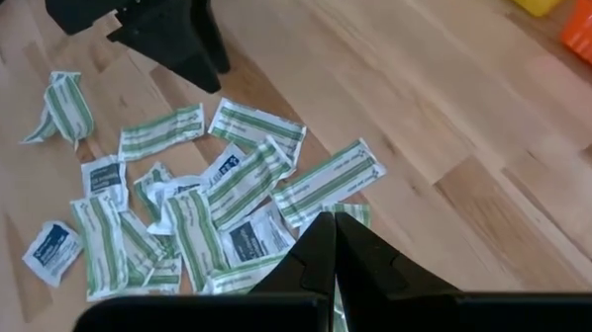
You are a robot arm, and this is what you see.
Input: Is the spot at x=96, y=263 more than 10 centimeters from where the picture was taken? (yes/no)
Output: Yes.
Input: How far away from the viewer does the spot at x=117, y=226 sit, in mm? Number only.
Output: 285
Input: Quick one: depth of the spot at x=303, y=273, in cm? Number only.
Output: 6.4
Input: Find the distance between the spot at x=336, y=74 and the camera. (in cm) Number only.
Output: 27.5
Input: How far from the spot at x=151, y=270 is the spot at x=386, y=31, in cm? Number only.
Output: 28.4
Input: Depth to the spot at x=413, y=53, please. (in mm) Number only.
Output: 263
